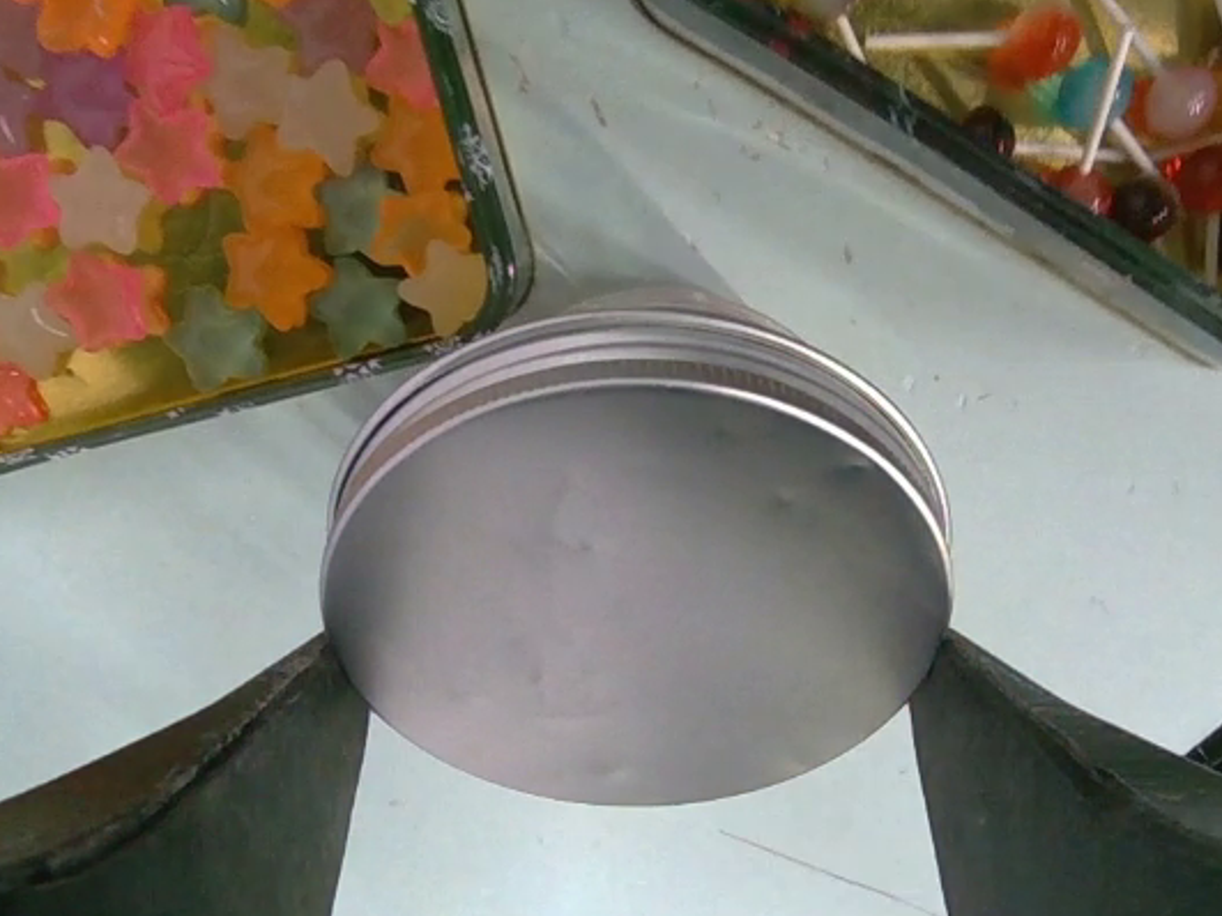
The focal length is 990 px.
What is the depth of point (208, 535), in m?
0.239
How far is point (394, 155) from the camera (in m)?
0.206
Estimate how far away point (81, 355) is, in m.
0.218
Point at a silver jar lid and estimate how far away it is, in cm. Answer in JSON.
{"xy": [638, 546], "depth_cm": 11.5}
